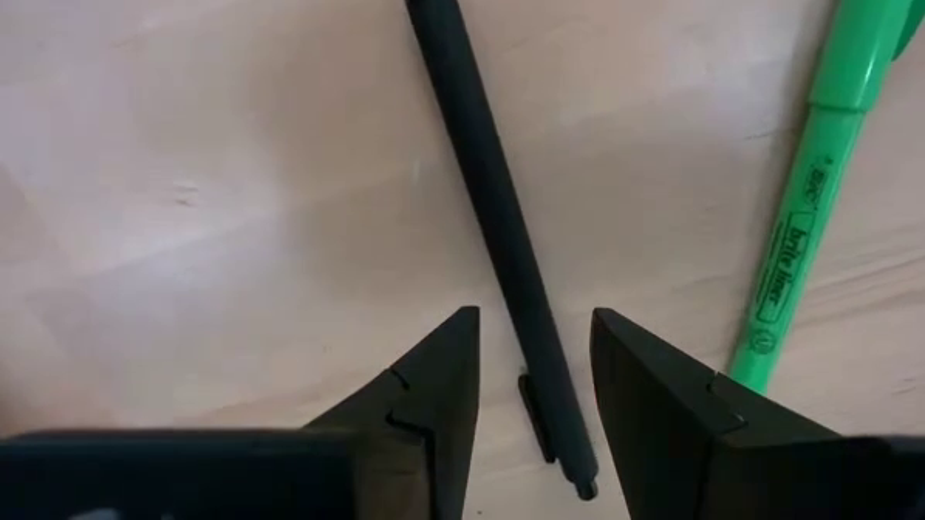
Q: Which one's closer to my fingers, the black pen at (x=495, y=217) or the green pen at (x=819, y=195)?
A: black pen
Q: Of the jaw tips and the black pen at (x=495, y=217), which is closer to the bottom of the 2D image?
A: the jaw tips
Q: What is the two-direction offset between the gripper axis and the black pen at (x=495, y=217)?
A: 1.1 cm left / 2.3 cm up
